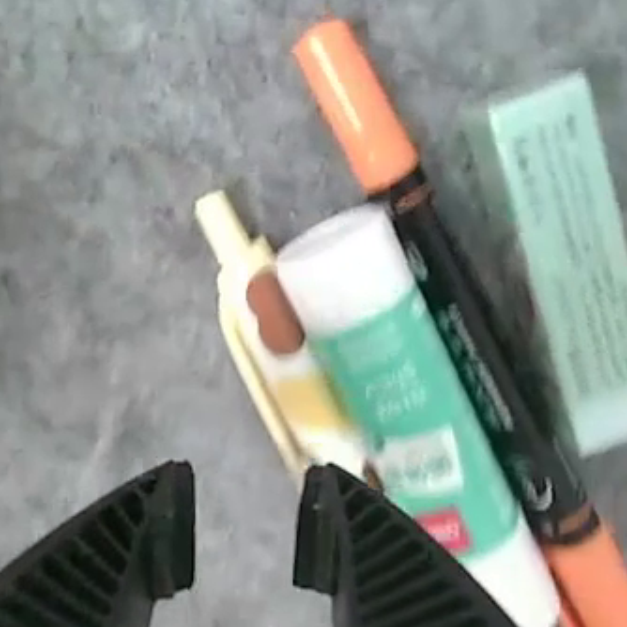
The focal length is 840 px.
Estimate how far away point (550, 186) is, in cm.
14.0
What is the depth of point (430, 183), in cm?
15.0
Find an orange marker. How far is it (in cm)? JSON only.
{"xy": [609, 624], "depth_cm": 15.8}
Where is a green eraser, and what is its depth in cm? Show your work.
Pixel: (541, 169)
Edge pixels: (520, 92), (604, 449)
Apparent span = √((604 - 520)² + (449 - 92)²) = 367 px
Physical span ≈ 6.4 cm
Distance from the camera = focal length × physical span / apparent span = 840 × 6.4 / 367 = 14.6 cm
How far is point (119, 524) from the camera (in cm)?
11.7
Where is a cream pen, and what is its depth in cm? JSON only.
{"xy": [291, 395], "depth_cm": 15.1}
